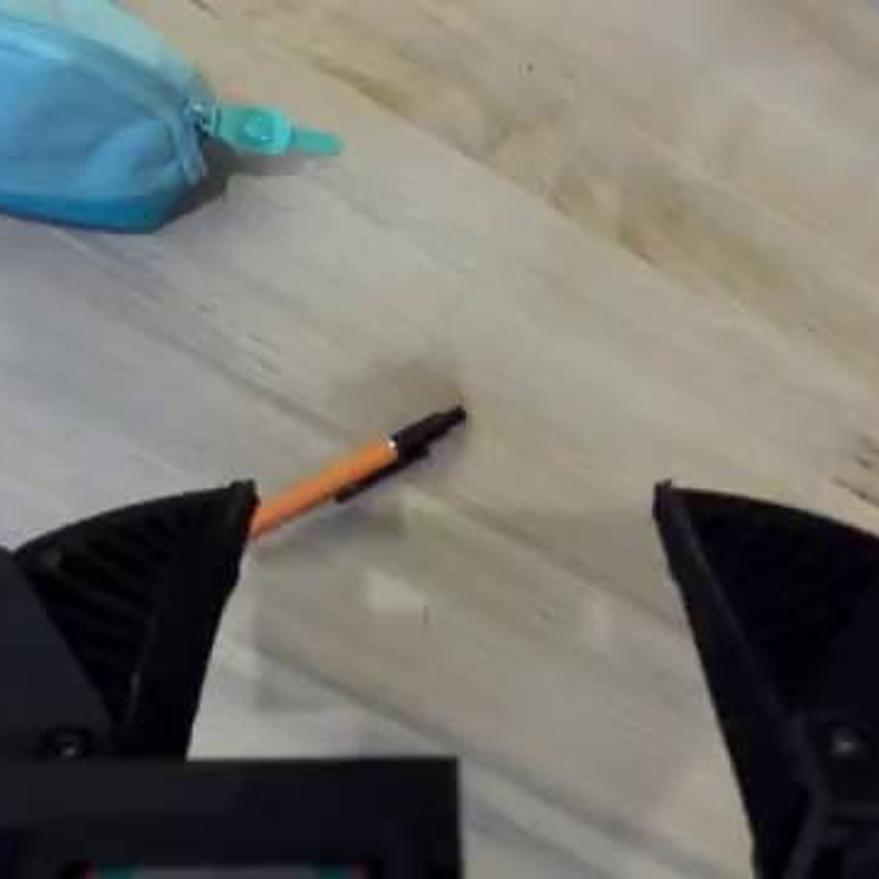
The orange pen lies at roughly 37 cm from the camera.
